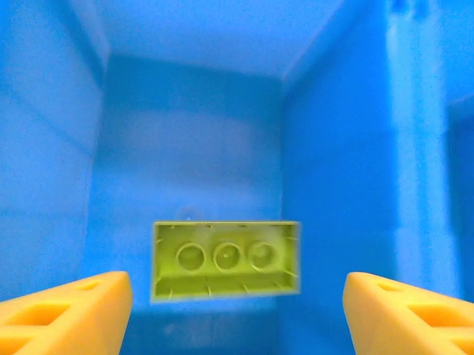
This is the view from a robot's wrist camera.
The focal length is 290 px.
From the hand's current position, the yellow-green lego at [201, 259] is to the left.
The along-axis distance from the fingertips to the yellow-green lego works out to 0.06 m.
